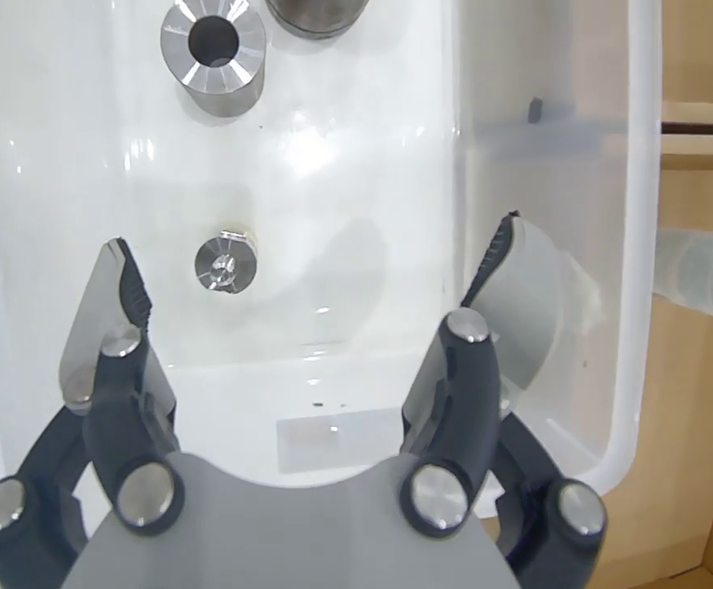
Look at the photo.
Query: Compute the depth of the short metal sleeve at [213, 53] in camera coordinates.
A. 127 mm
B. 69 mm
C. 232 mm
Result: A. 127 mm
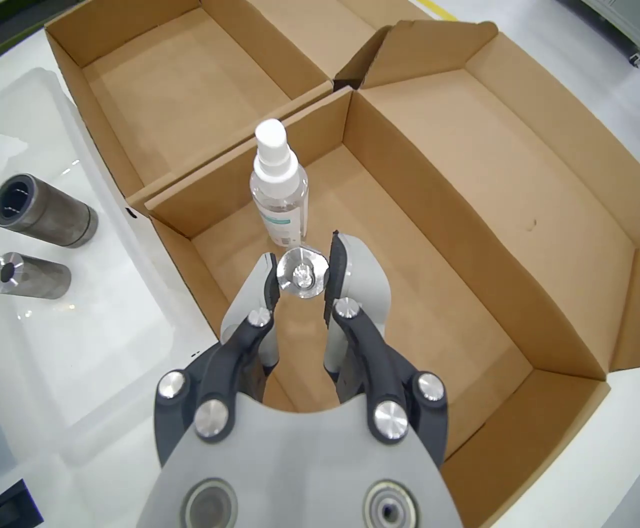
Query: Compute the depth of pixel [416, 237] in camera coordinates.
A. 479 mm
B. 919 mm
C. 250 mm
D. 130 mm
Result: C. 250 mm
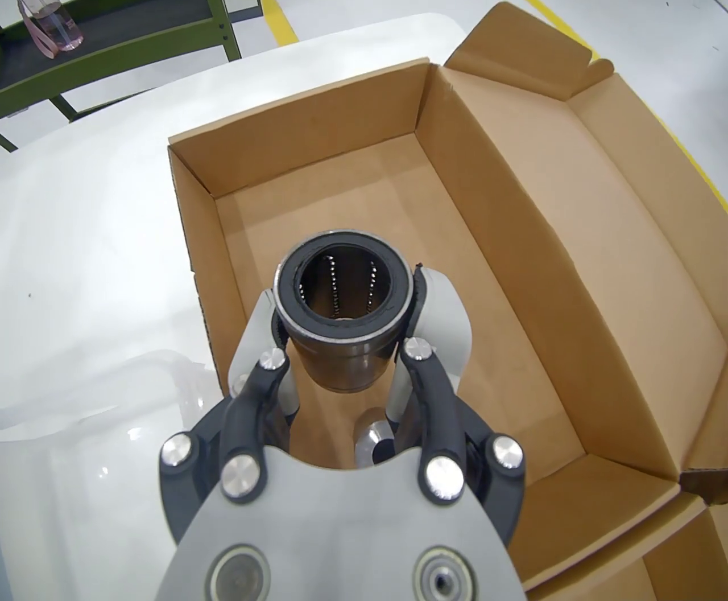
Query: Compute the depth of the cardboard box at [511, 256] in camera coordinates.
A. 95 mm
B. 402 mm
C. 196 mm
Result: C. 196 mm
